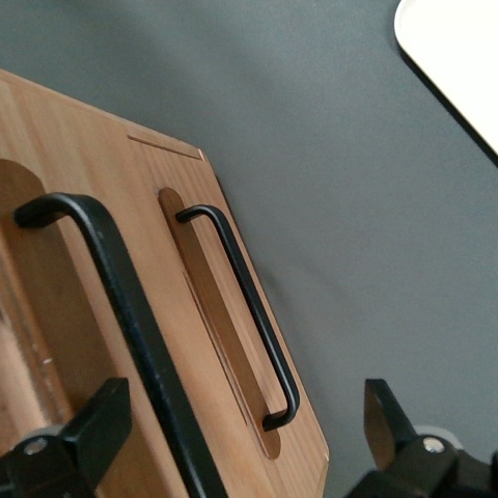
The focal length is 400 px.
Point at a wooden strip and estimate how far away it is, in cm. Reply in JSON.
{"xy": [208, 296], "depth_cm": 27.2}
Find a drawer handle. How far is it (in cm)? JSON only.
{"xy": [102, 236], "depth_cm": 13.5}
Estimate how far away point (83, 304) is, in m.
0.156
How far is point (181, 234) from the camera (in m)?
0.266
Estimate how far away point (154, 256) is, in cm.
22.7
